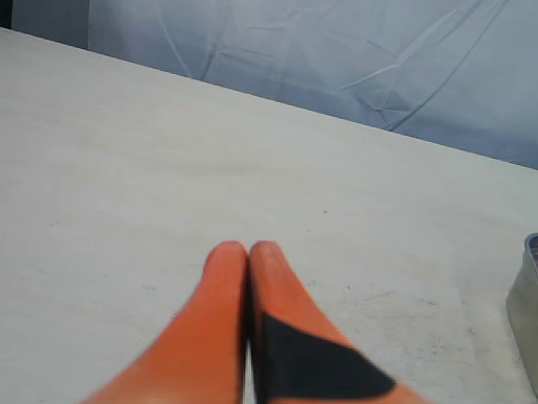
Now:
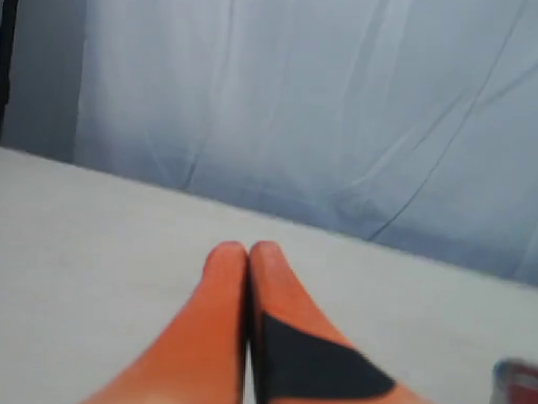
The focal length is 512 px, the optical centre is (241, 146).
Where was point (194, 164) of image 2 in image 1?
[212, 53]
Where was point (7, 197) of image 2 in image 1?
[22, 82]
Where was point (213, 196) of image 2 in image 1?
[231, 87]
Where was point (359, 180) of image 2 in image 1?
[384, 69]
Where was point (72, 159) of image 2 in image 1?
[86, 45]
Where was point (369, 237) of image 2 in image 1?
[392, 127]
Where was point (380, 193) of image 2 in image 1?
[405, 83]
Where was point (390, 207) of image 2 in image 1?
[415, 98]
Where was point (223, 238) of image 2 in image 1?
[242, 126]
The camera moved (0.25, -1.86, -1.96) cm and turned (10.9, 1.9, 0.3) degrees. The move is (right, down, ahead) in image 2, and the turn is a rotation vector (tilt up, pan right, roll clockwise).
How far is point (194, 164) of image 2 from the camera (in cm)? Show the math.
In image 1: (212, 53)
Lens distortion: small
With the camera's turn undone = (212, 53) rotated by (-10.9, -1.9, -0.3) degrees = (195, 152)
Parallax in y = 152 - 164 = -12 px
Pixels from centre = 152 - 146 = 6 px
Depth = (focal length × move down - pixels from centre × move ahead) / parallax = (512 × (-1.86) - 6 × (-1.96)) / (-12) = (-952.32 - (-11.76)) / (-12) = -940.56 / (-12) = 78.4 cm
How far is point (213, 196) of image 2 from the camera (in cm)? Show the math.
In image 1: (231, 87)
Lens distortion: small
With the camera's turn undone = (231, 87) rotated by (-10.9, -1.9, -0.3) degrees = (214, 185)
Parallax in y = 185 - 196 = -11 px
Pixels from centre = 185 - 146 = 39 px
Depth = (focal length × move down - pixels from centre × move ahead) / parallax = (512 × (-1.86) - 39 × (-1.96)) / (-11) = (-952.32 - (-76.44)) / (-11) = -875.88 / (-11) = 79.6 cm
